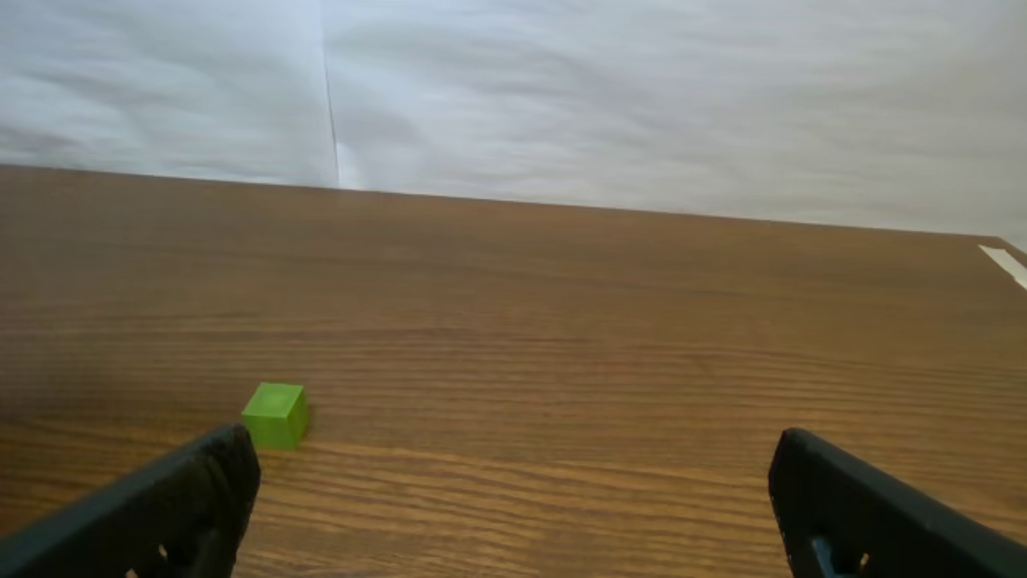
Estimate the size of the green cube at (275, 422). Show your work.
Physical size ≈ 3.9 cm
Endpoints: (275, 382), (275, 448)
Size in the image = 448 − 382 = 66 px
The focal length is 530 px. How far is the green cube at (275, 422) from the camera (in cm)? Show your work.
Depth = focal length × physical size / size in the image = 530 × 3.9 / 66 = 31.3 cm
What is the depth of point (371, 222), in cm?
57.4
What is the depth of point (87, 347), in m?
0.377
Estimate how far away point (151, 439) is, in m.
0.312
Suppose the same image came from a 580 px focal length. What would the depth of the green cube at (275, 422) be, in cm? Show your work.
Depth = focal length × physical size / size in the image = 580 × 3.9 / 66 = 34.3 cm
